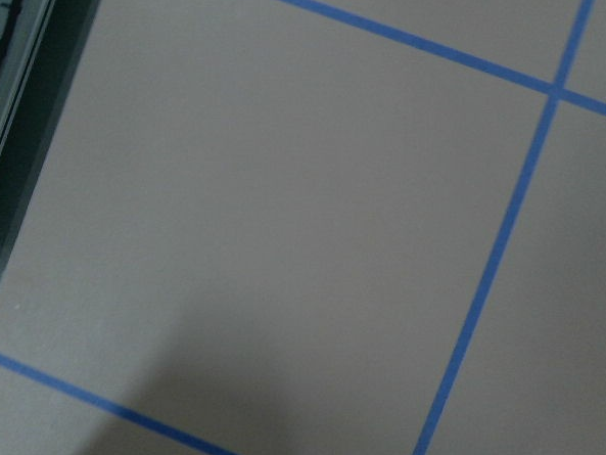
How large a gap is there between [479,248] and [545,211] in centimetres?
6.3

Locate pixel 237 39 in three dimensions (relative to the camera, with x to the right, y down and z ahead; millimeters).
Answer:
(-57, -165, 416)

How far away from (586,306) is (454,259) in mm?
117

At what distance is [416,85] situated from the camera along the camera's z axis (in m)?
0.407

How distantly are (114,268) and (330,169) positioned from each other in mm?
211

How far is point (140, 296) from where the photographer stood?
42.2cm

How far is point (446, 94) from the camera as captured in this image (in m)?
0.406

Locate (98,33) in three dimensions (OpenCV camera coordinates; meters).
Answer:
(-0.183, -0.174, 0.424)

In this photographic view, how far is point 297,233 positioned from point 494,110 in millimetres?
197

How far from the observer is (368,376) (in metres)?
0.410

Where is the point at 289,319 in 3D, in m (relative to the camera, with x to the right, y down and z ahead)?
(-0.012, 0.080, 0.414)

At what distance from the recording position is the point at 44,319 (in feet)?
1.399

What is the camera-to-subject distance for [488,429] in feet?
1.326

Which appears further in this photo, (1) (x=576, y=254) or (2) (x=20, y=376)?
(2) (x=20, y=376)

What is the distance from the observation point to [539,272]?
1.319 ft

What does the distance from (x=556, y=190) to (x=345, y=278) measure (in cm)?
19.3

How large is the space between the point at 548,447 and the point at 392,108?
318 mm

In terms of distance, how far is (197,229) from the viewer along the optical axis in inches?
16.49

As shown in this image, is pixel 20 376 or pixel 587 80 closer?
pixel 587 80

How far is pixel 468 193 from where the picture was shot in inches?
15.95
